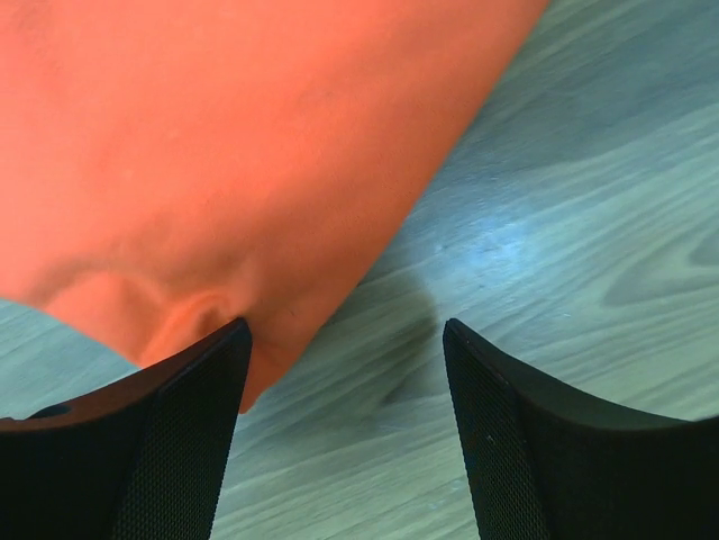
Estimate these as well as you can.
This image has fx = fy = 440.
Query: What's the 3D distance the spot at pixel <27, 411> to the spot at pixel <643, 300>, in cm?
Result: around 23.3 centimetres
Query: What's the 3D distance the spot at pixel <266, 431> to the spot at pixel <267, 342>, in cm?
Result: around 3.7 centimetres
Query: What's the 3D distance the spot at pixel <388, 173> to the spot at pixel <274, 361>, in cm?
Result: around 7.8 centimetres
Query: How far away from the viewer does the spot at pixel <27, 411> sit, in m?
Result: around 0.159 metres
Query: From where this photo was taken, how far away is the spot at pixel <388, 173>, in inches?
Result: around 5.7 inches
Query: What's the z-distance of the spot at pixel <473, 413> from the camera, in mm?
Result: around 113 millimetres
